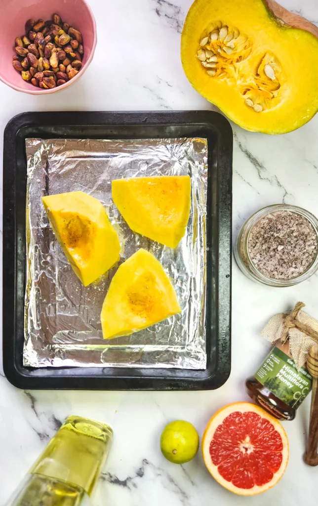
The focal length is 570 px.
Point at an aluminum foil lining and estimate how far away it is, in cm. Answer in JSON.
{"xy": [82, 304], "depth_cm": 65.4}
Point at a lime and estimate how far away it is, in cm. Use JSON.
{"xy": [179, 442], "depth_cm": 62.7}
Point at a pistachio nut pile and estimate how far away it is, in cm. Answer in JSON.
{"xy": [48, 53], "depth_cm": 61.3}
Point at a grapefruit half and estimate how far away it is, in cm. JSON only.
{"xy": [245, 448], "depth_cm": 63.7}
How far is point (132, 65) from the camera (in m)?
0.653
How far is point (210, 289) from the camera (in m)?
0.647
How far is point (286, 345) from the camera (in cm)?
63.4
